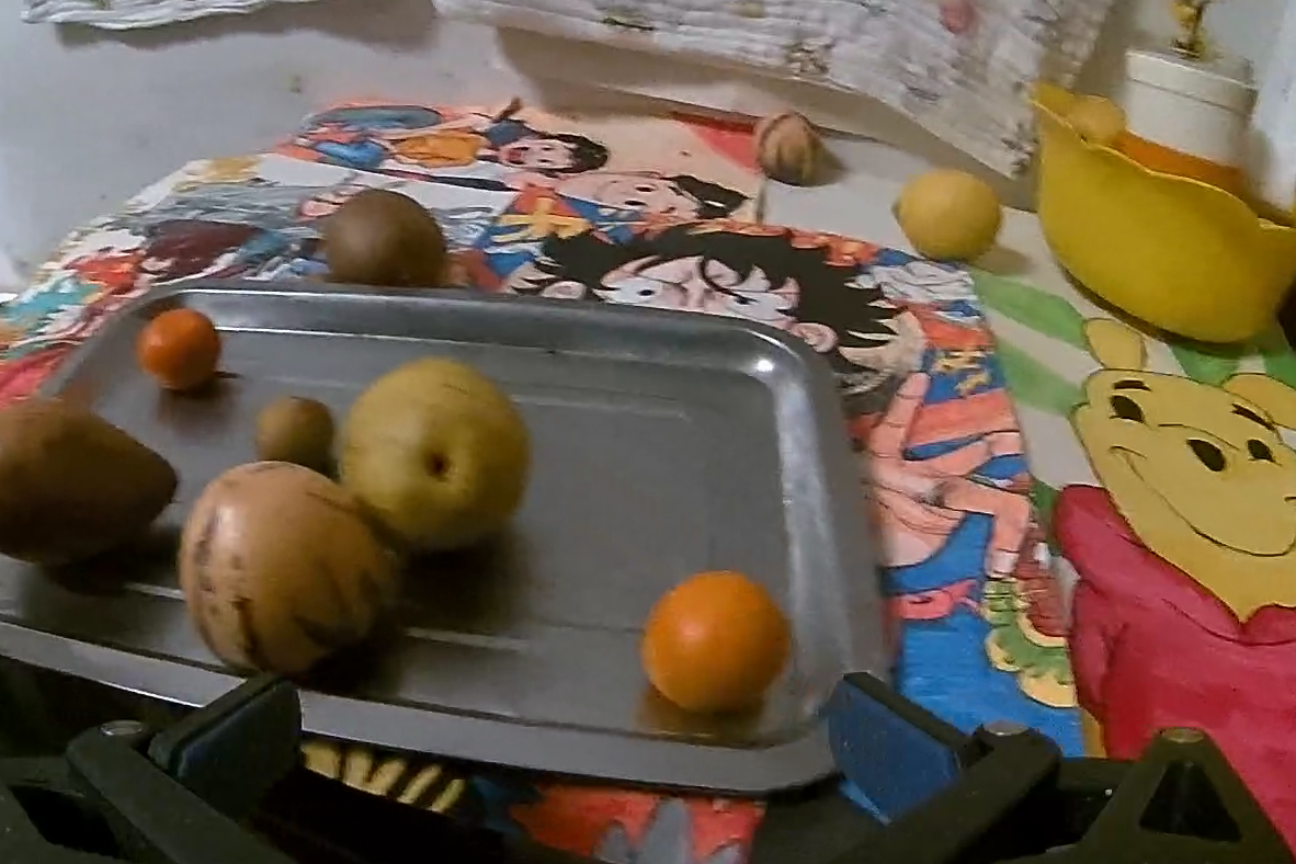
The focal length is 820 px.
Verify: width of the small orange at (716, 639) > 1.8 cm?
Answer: yes
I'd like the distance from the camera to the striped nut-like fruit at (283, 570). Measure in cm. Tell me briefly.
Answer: 18.1 cm or so.
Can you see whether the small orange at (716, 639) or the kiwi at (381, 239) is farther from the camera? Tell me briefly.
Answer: That would be the kiwi.
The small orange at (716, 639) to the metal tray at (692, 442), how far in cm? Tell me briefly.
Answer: 11.2 cm or so.
